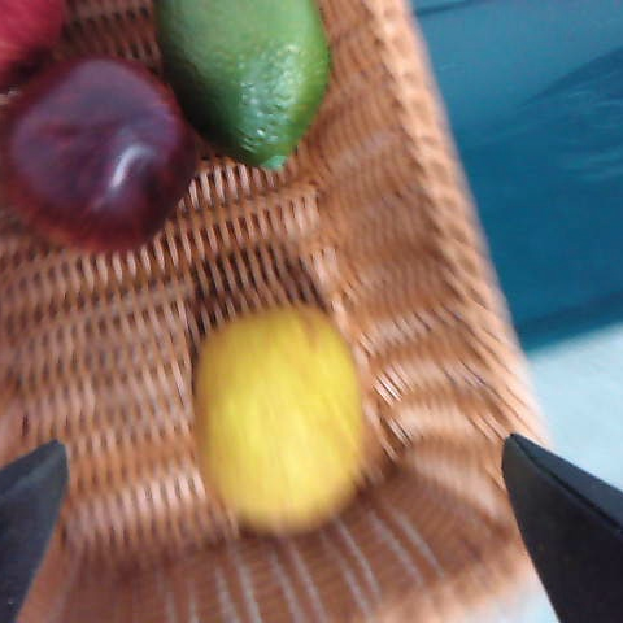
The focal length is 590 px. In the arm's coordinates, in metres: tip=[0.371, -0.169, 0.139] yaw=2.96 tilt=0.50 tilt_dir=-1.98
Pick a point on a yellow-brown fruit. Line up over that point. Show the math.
Yellow-brown fruit: at (280, 418)
Where the gripper would land: (269, 433)
Gap right in the image ≈ 0.003 m
Gap up in the image ≈ 0.005 m
Image right, in the arm's axes = (cos(yaw), sin(yaw)) = (cos(2.96), sin(2.96)) = (-0.984, 0.181)
Image up, in the arm's axes = (-sin(yaw), cos(yaw)) = (-0.181, -0.984)
Move = gap right × image right + gap up × image up = 0.003 × (-0.984, 0.181) + 0.005 × (-0.181, -0.984) = (-0.004, -0.004) m
Goal = tip + move = (0.371, -0.169) + (-0.004, -0.004) = (0.367, -0.173) m
Length of the move = √((-0.004)² + (-0.004)²) = 0.006 m
Already lined up (within 0.02 m)? 0.006 < 0.02, so yes
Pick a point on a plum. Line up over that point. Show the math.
Plum: at (96, 148)
Where the gripper would land: (269, 433)
Gap right in the image ≈ -0.050 m
Gap up in the image ≈ 0.080 m
Image right, in the arm's axes = (cos(yaw), sin(yaw)) = (cos(2.96), sin(2.96)) = (-0.984, 0.181)
Image up, in the arm's axes = (-sin(yaw), cos(yaw)) = (-0.181, -0.984)
Move = gap right × image right + gap up × image up = -0.050 × (-0.984, 0.181) + 0.080 × (-0.181, -0.984) = (0.035, -0.088) m
Goal = tip + move = (0.371, -0.169) + (0.035, -0.088) = (0.406, -0.257) m
Length of the move = √(0.035² + (-0.088)²) = 0.095 m
Already lined up (within 0.02 m)? 0.095 ≥ 0.02, so no
